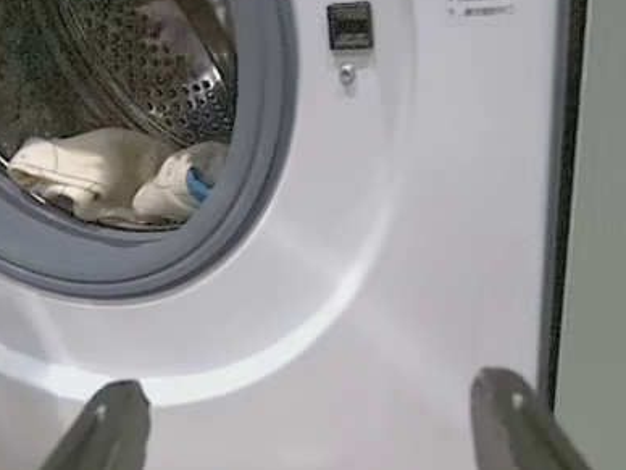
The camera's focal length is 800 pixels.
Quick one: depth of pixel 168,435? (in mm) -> 557 millimeters
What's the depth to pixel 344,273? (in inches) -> 18.3 inches
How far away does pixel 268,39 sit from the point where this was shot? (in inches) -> 16.2 inches
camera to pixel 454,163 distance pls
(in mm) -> 395 millimeters
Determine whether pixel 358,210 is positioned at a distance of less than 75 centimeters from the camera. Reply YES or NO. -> YES
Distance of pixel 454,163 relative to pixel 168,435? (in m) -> 0.297 meters
